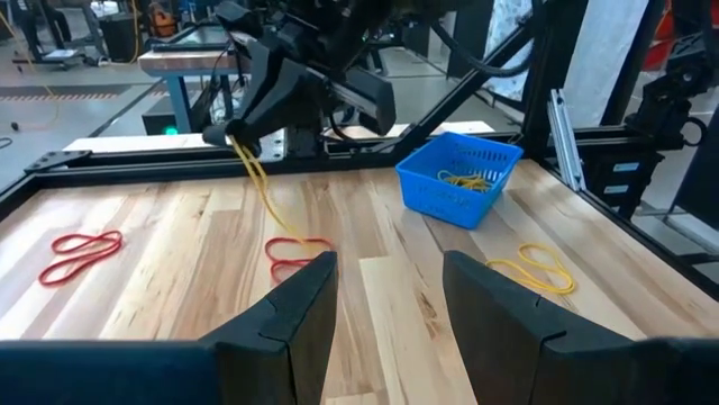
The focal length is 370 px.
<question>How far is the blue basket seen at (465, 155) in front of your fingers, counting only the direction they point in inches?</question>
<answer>16.6</answer>
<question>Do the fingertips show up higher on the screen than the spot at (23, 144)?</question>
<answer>no</answer>
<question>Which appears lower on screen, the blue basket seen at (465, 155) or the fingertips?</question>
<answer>the fingertips</answer>
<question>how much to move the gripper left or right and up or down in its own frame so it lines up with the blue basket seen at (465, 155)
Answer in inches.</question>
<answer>5.4 to the right, 2.2 down</answer>
